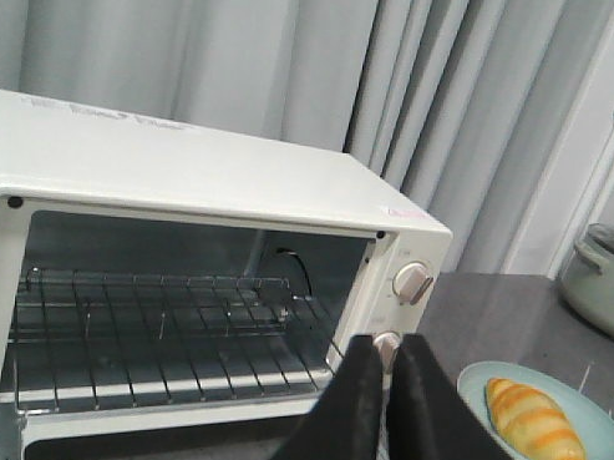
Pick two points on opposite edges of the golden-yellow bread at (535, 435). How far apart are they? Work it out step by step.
Real size ≈ 5.9 cm
Opposite edges: (520, 451), (561, 411)
Size in pixels = sqrt((561 - 520)^2 + (451 - 411)^2) = 57 px
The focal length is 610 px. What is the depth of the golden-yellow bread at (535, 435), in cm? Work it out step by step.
Distance = focal length * real size / size in pixels = 610 * 5.9 / 57 = 63.1 cm
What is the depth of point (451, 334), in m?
0.820
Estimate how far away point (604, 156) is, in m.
1.112
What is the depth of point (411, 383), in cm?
9.2
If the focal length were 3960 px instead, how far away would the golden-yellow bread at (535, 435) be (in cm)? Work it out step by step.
Distance = focal length * real size / size in pixels = 3960 * 5.9 / 57 = 409.9 cm
